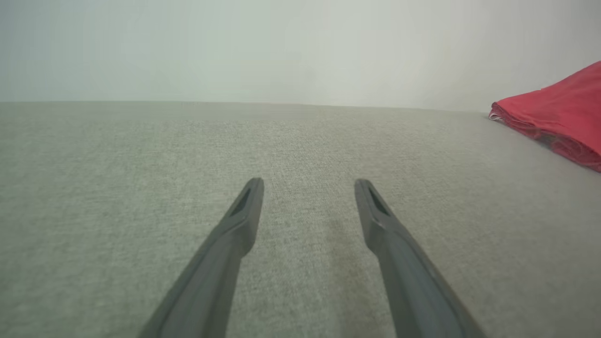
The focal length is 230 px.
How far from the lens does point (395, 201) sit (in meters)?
0.148

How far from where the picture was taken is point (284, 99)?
1.588 ft

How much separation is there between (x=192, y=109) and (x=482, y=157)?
30.3 centimetres

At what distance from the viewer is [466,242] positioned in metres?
0.129

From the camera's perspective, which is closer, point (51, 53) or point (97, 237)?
point (97, 237)

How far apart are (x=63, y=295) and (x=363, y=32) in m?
0.548

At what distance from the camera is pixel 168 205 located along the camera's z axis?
0.387 feet

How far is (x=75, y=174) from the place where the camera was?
125 millimetres

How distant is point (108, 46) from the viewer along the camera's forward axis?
341 millimetres

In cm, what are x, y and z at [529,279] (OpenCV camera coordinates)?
(12.2, 5.4, 11.6)

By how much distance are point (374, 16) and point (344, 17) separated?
66mm

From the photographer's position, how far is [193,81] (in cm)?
40.9

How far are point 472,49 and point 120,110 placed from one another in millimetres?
743

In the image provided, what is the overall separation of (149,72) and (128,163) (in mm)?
330

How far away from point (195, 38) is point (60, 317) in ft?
1.388

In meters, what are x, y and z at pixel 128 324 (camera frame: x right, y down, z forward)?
(-0.059, 0.050, 0.075)

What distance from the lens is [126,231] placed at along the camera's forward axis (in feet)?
0.336

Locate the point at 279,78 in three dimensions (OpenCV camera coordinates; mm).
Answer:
(-43, -200, 455)

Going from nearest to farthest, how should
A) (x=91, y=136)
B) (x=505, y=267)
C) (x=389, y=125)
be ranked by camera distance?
(x=505, y=267)
(x=91, y=136)
(x=389, y=125)

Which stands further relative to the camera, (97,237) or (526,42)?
(526,42)

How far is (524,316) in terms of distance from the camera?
9.9 centimetres

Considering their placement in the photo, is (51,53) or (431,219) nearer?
(431,219)

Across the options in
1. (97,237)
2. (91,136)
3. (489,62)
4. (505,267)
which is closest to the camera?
(97,237)
